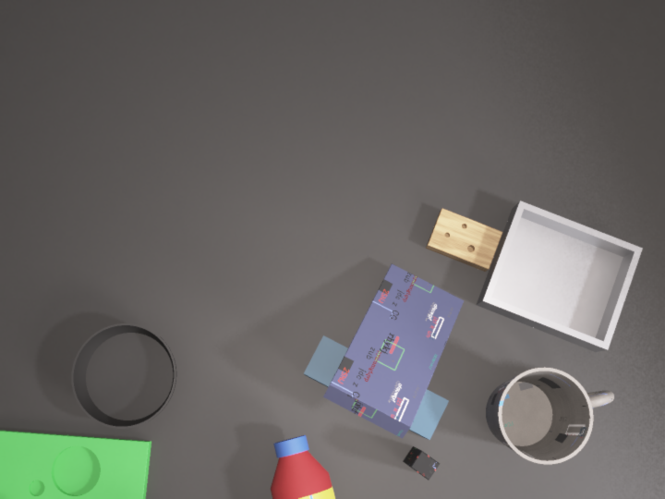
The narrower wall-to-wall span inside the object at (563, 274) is 9 centimetres.
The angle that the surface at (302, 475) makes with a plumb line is 58°.
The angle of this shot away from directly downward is 10°.
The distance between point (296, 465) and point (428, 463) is 12 centimetres.
